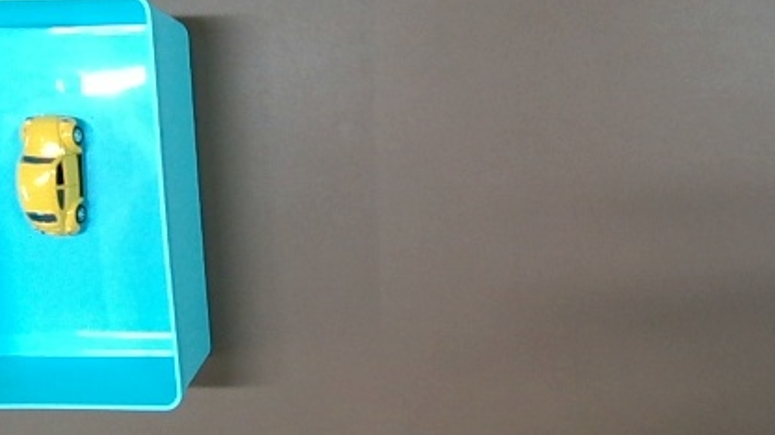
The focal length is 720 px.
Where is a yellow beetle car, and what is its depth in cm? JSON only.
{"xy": [49, 179], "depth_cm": 61.1}
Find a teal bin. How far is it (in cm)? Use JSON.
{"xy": [4, 315], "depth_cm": 67.4}
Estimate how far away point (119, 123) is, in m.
0.64
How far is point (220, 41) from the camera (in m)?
0.62
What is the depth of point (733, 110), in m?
0.62
